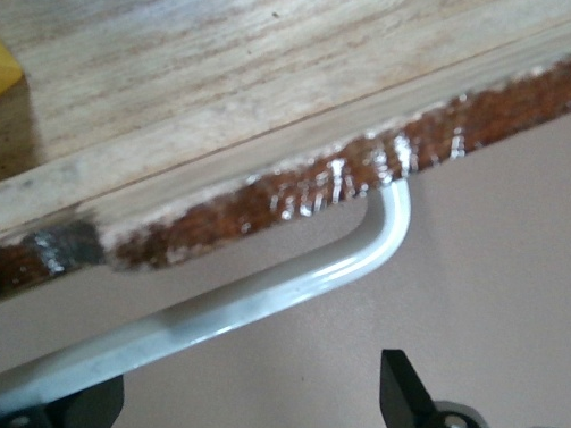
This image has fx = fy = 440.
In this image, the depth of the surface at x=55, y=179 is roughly 9.5 cm.
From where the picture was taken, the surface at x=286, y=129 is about 9.2 cm away.
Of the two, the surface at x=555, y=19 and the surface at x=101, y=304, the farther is the surface at x=101, y=304.
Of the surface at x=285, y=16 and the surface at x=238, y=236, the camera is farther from the surface at x=285, y=16.
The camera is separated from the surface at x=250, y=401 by 28.3 cm.
